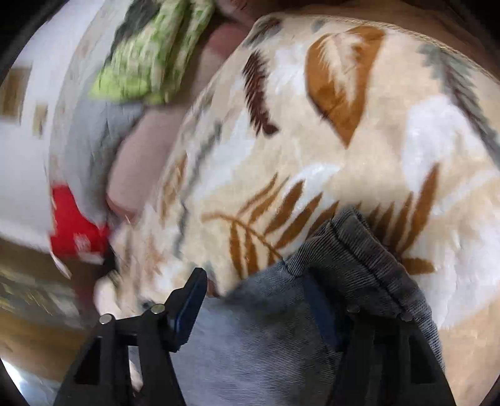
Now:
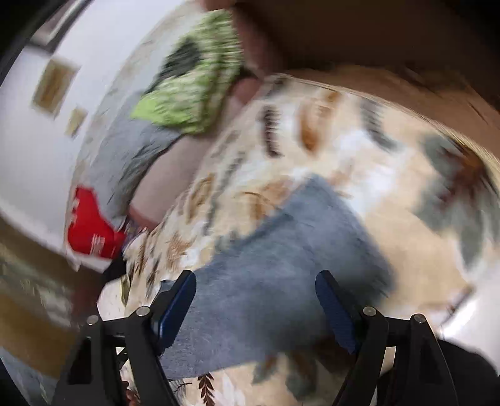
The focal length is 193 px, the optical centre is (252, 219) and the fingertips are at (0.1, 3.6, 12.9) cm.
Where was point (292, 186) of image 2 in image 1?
[300, 199]
